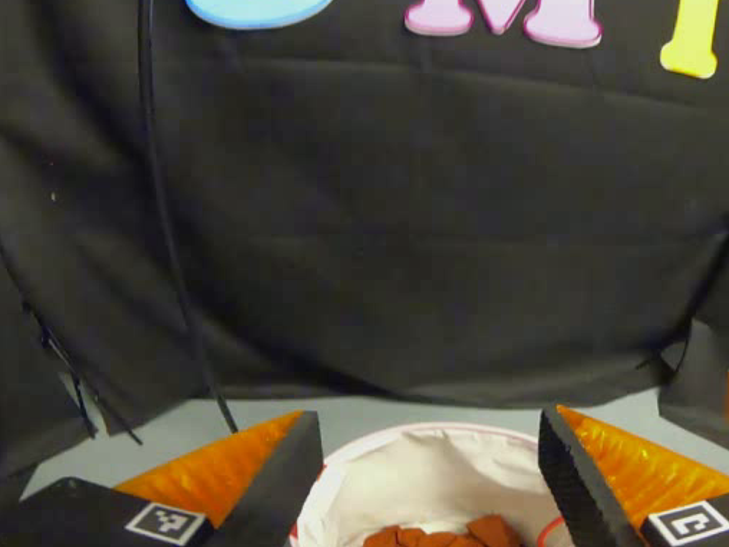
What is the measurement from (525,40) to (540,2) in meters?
0.083

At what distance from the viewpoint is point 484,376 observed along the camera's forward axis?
40.39 inches

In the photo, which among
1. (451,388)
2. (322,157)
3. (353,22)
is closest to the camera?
(353,22)

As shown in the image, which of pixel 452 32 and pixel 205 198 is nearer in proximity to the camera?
pixel 452 32

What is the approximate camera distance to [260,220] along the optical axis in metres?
0.820

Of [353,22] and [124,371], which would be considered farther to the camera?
[124,371]

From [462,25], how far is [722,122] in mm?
584

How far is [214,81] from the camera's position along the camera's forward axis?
2.215 feet

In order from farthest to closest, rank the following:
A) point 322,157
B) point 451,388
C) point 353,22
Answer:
point 451,388 > point 322,157 > point 353,22

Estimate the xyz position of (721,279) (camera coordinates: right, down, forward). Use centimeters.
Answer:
(90.2, 5.4, 92.2)

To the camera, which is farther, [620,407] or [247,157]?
[620,407]

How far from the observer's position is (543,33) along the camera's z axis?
60.1 cm

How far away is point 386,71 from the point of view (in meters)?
0.653

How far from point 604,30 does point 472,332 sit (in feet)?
2.358

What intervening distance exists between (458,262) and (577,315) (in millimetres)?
320

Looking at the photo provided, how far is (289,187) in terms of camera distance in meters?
0.779

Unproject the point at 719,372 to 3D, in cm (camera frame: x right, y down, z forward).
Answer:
(81.1, 30.6, 82.4)

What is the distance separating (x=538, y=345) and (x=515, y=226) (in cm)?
35.0

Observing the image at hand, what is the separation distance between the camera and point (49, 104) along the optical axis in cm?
71.2

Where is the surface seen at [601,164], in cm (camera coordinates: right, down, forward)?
(42.5, -21.5, 72.2)

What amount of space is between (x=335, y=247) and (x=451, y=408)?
1.907 ft

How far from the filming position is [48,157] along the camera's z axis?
2.559 feet

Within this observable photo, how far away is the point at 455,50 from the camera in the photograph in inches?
24.68
